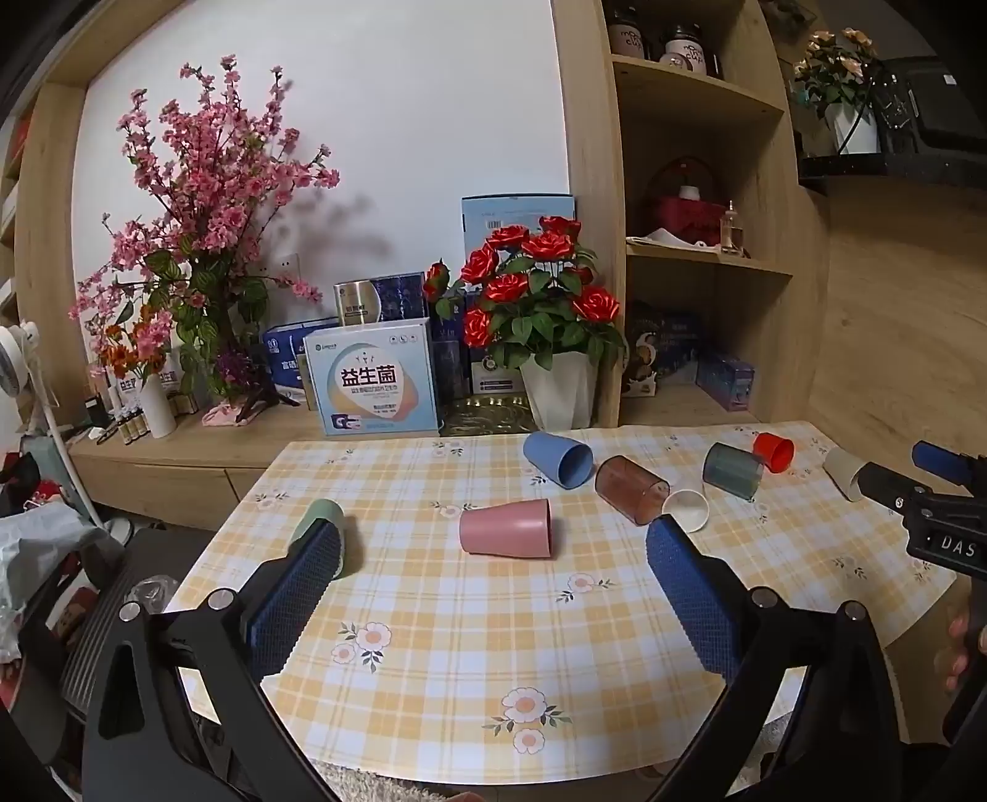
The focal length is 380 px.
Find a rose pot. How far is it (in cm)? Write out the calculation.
Position in the image: (560, 393)
Endpoints: (528, 397), (594, 388)
Apparent span = √((594 - 528)² + (397 - 388)²) = 67 px
Real span ≈ 13.2 cm
Depth = focal length × real span / apparent span = 380 × 13.2 / 67 = 74.9 cm
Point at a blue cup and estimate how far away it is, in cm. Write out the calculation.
Position in the image: (563, 461)
Endpoints: (550, 478), (565, 437)
Apparent span = √((565 - 550)² + (478 - 437)²) = 44 px
Real span ≈ 6.5 cm
Depth = focal length × real span / apparent span = 380 × 6.5 / 44 = 56.1 cm
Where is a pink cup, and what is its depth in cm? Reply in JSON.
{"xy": [509, 530], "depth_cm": 41.6}
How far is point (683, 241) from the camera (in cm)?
68.2
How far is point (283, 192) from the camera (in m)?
0.720
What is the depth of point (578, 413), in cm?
73.3
